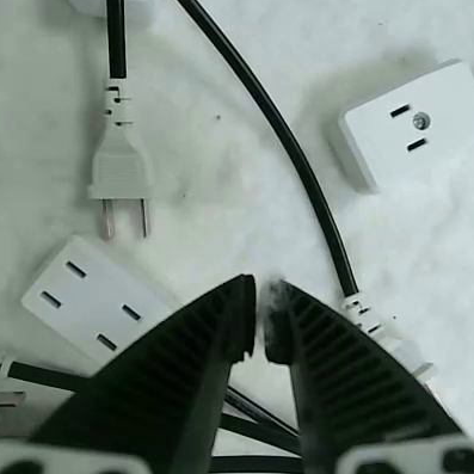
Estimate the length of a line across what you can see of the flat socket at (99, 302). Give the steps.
Physical size: about 2.9 cm
Edge pixels: (69, 343), (128, 266)
Apparent size = sqrt((128 - 69)^2 + (343 - 266)^2) = 97 px
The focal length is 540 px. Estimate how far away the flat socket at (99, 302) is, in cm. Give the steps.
Depth = focal length * physical size / apparent size = 540 * 2.9 / 97 = 16.1 cm
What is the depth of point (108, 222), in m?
0.186
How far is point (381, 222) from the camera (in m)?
0.191
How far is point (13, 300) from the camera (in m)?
0.185
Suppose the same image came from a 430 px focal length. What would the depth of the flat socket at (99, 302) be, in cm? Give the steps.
Depth = focal length * physical size / apparent size = 430 * 2.9 / 97 = 12.9 cm
